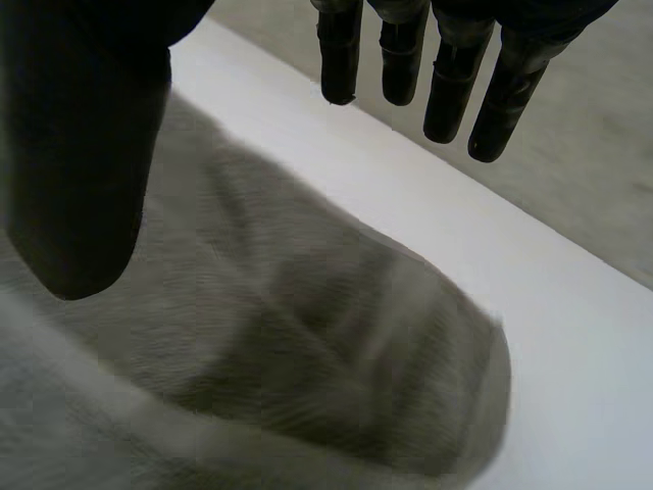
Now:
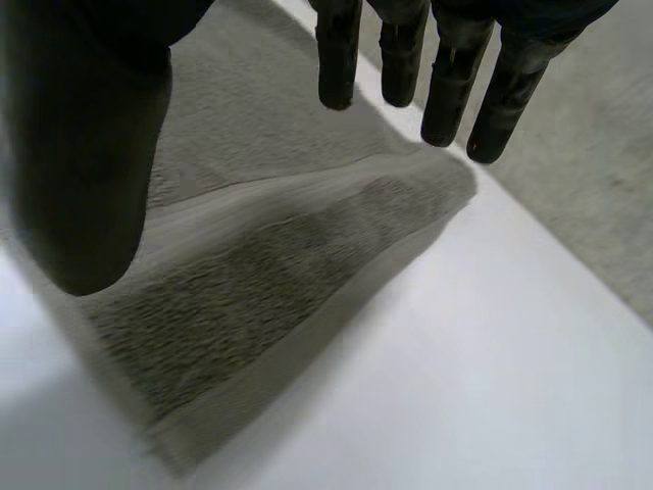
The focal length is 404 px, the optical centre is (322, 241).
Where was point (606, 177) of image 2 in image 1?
[629, 184]
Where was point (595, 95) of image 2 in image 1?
[597, 108]
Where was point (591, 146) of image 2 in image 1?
[605, 157]
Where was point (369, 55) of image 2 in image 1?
[369, 109]
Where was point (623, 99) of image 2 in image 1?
[627, 107]
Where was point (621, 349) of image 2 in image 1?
out of view
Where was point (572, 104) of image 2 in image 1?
[577, 120]
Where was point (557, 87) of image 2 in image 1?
[557, 107]
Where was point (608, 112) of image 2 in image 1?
[615, 122]
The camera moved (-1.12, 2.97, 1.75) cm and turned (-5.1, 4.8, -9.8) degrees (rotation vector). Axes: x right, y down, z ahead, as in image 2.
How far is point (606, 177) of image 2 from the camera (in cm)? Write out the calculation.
Match in image 1: (629, 184)
Lens distortion: small
Corrected for the turn = (629, 184) rotated by (5.1, -4.8, 9.8) degrees = (589, 200)
Disparity in y = 200 − 177 = 23 px
Pixels from centre = 200 − 241 = -41 px
Depth = (focal length × move down − pixels from centre × move ahead) / disparity = (404 × 2.97 − (-41) × 1.75) / 23 = (1199.88 − (-71.75)) / 23 = 1271.63 / 23 = 55.3 cm
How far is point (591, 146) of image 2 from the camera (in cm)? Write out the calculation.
Match in image 1: (605, 157)
Lens distortion: small
Corrected for the turn = (605, 157) rotated by (5.1, -4.8, 9.8) degrees = (574, 170)
Disparity in y = 170 − 146 = 24 px
Pixels from centre = 170 − 241 = -71 px
Depth = (focal length × move down − pixels from centre × move ahead) / disparity = (404 × 2.97 − (-71) × 1.75) / 24 = (1199.88 − (-124.25)) / 24 = 1324.13 / 24 = 55.2 cm
